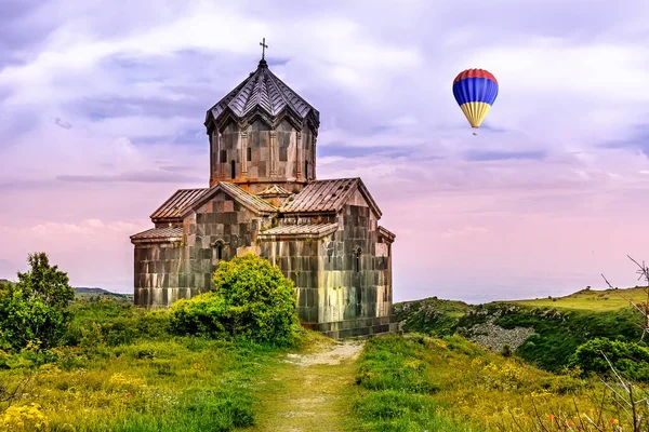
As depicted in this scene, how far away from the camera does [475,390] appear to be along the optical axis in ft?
37.8

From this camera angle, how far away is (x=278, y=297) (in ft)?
57.9

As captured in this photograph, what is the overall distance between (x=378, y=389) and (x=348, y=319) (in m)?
9.83

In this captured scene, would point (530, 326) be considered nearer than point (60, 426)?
No

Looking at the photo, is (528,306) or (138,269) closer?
(138,269)

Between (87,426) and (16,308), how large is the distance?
28.8 ft

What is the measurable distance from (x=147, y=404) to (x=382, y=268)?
50.3 feet

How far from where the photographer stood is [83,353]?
1448 centimetres

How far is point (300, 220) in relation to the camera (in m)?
22.3

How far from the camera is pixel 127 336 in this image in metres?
16.5

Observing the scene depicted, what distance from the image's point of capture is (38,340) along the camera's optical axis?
49.9ft

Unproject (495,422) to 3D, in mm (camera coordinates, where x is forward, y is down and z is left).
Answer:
(8633, 2768, -2291)

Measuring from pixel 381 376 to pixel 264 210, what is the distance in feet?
33.8

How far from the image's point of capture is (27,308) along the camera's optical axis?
15.9 m

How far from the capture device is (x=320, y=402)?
11.5 metres

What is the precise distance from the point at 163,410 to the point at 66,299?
34.2 ft

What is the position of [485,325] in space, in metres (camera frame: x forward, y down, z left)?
(41.31, 7.02, -10.27)

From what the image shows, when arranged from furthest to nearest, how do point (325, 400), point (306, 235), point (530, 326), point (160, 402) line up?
point (530, 326) > point (306, 235) > point (325, 400) > point (160, 402)

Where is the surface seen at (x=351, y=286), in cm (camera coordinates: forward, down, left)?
(2209, 242, -91)

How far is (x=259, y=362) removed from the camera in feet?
49.0

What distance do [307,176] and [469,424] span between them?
16.7m

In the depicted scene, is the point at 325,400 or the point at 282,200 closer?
the point at 325,400

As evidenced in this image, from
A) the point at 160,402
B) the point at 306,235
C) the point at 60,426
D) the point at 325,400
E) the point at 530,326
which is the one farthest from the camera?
the point at 530,326
